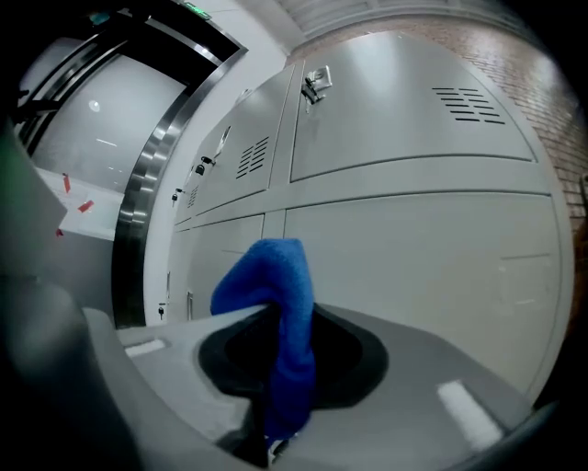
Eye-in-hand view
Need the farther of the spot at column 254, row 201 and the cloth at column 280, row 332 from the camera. Looks like the spot at column 254, row 201.
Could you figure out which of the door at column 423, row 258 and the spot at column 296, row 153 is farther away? That's the spot at column 296, row 153.
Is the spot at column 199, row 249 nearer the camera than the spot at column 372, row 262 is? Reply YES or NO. NO
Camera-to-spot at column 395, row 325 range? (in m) Looks like 0.080 m.
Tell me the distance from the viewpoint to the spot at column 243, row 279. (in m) I'd say 0.099 m.
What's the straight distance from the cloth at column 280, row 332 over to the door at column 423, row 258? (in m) My estimate is 0.111 m.
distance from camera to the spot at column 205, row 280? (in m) The spot at column 205, row 280 sits about 0.217 m away.
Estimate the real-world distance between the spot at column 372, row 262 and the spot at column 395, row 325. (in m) They're about 0.054 m apart.
